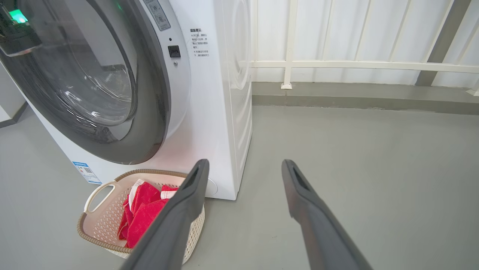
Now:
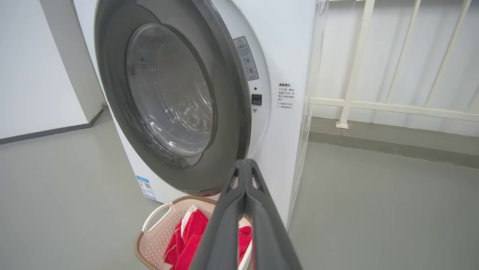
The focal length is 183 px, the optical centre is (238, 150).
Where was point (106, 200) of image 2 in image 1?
[46, 195]
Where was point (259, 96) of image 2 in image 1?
[176, 47]
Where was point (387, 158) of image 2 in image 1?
[327, 111]
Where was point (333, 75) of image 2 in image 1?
[273, 35]
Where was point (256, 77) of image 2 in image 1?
[168, 26]
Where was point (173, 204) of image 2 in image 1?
[116, 181]
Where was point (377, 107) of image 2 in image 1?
[315, 64]
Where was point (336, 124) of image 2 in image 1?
[281, 86]
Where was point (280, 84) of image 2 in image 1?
[191, 30]
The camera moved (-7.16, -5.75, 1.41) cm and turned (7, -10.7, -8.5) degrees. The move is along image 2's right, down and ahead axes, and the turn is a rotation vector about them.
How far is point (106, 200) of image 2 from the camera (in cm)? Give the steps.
Same point in image 1: (46, 195)
Lens distortion: too large to triangulate
Depth: about 84.8 cm
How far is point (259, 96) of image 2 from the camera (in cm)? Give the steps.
Same point in image 1: (176, 47)
Lens distortion: small
With the camera's turn undone = (176, 47) rotated by (-7, 10.7, 8.5) degrees = (227, 73)
Disparity in x = 227 - 259 = -32 px
Pixels from centre = 227 - 238 = -11 px
Depth = (focal length * move right - pixels from centre * move ahead) / disparity = (183 * (-7.16) - (-11) * 1.41) / (-32) = (-1310.28 - (-15.51)) / (-32) = -1294.77 / (-32) = 40.5 cm
